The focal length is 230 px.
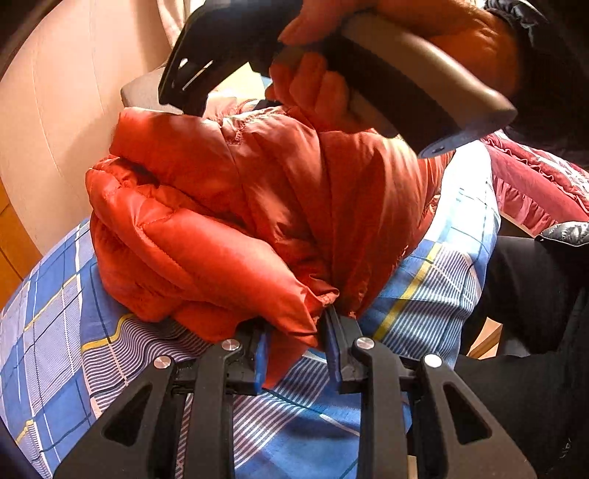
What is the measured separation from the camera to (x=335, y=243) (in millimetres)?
106

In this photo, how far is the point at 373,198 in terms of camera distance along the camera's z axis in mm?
98

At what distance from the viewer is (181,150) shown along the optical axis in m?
0.097

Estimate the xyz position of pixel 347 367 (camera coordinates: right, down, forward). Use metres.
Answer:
(0.019, 0.044, 0.072)

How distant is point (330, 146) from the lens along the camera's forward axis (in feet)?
0.331

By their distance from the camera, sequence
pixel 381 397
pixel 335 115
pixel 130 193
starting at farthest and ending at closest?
pixel 130 193 > pixel 335 115 > pixel 381 397

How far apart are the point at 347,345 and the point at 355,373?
0.014 metres

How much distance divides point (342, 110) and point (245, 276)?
0.076m

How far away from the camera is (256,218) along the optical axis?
0.103 m

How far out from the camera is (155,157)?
0.328 feet

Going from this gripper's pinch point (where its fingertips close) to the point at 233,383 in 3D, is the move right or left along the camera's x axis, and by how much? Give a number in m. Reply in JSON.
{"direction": "left", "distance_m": 0.021}

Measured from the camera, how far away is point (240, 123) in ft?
0.331

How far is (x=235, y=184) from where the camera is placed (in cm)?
10.0

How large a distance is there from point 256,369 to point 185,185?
92mm

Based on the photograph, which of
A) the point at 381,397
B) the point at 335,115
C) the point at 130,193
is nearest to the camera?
the point at 381,397

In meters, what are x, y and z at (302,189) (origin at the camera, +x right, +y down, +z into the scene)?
(0.003, -0.026, 0.101)

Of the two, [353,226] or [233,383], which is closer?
[233,383]

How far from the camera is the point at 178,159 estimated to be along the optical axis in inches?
3.88

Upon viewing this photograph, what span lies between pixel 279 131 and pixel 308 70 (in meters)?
0.035

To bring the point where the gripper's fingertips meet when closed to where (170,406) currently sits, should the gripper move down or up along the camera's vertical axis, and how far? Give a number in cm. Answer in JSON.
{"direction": "down", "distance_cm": 1.9}

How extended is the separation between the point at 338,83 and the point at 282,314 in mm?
94

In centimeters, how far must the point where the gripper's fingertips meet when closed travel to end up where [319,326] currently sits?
3.4

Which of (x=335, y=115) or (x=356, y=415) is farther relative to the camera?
(x=356, y=415)

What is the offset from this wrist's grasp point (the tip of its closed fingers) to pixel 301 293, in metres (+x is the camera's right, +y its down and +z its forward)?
(0.003, -0.015, -0.037)

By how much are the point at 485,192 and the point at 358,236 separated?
422 mm

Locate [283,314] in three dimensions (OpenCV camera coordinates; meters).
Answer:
(-0.005, 0.028, 0.091)

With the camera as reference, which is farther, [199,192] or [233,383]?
[199,192]
